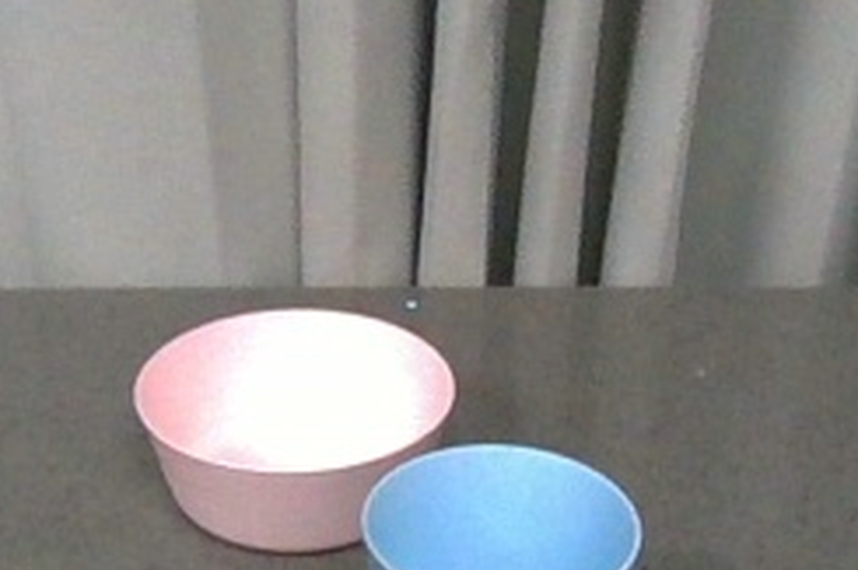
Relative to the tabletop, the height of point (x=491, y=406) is 0.0 cm.
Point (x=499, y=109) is 9.1 cm above the tabletop.
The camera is 30.3 cm above the tabletop.
